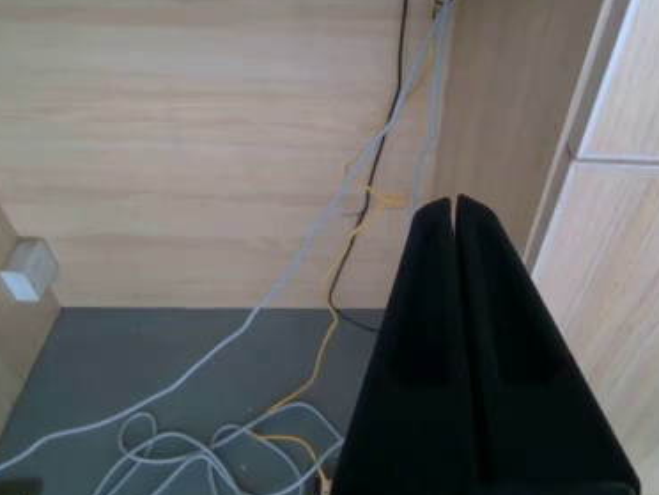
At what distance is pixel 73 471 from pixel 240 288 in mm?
423

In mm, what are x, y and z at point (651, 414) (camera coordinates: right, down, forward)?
(342, 178, 584)

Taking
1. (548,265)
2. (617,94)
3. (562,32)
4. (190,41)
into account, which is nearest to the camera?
(617,94)

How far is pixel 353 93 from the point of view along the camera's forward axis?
87.5cm

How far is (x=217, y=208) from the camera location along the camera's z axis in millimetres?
1075

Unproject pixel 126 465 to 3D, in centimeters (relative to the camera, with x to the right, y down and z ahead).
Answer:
(-34.5, 38.2, 109.6)

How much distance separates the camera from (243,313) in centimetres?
126.4

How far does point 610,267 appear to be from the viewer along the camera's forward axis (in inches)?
16.32

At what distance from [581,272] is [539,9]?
0.192 metres

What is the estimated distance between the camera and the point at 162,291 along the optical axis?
49.72 inches

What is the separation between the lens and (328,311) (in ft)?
4.104

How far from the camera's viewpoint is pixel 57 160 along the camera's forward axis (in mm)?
1027

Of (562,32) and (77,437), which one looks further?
(77,437)

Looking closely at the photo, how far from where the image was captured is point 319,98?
887 millimetres

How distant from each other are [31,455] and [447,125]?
0.919 meters

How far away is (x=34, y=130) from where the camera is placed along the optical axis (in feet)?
3.230

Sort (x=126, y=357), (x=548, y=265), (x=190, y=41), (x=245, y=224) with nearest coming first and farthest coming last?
(x=548, y=265) < (x=190, y=41) < (x=245, y=224) < (x=126, y=357)

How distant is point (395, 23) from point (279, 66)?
180 mm

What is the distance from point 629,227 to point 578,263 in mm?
46

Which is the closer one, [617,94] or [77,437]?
[617,94]

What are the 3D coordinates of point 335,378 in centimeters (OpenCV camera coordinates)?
(2.0, 25.8, 115.8)

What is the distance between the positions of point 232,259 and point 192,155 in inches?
10.00

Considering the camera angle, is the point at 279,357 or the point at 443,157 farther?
the point at 279,357
